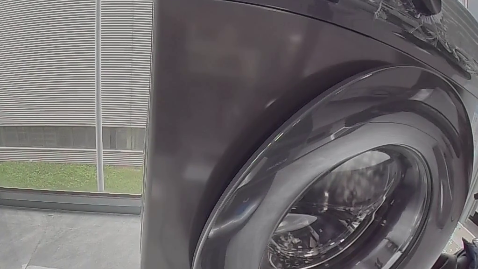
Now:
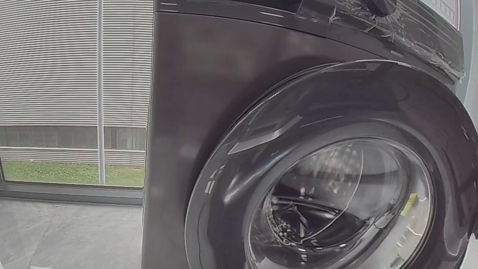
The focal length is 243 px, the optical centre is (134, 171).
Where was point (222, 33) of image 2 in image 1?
[244, 23]
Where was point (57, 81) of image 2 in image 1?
[50, 83]
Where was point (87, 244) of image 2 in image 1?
[83, 258]
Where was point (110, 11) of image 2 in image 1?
[109, 10]
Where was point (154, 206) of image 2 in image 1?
[153, 240]
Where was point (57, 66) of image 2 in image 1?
[50, 67]
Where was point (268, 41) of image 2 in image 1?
[301, 36]
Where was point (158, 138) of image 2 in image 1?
[159, 161]
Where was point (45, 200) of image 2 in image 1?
[39, 208]
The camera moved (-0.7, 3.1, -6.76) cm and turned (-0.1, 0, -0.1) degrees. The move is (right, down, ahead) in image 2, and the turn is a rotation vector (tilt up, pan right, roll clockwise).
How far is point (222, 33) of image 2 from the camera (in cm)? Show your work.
Match in image 1: (244, 23)
Lens distortion: too large to triangulate
Depth ≈ 24.3 cm
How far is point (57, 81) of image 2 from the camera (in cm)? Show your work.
Match in image 1: (50, 83)
Lens distortion: too large to triangulate
Depth ≈ 100.7 cm
